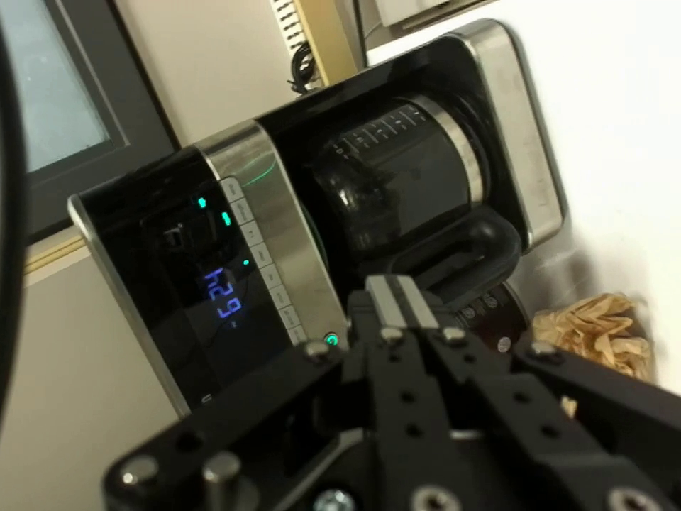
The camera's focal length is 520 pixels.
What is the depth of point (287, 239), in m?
0.366
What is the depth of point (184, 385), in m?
0.357
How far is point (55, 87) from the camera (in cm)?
69.6
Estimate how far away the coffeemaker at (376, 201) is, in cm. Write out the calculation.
Physical span ≈ 33.7 cm
Edges: (123, 311), (540, 131)
Apparent span = √((540 − 123)² + (311 − 131)²) = 454 px
Depth = focal length × physical span / apparent span = 520 × 33.7 / 454 = 38.6 cm
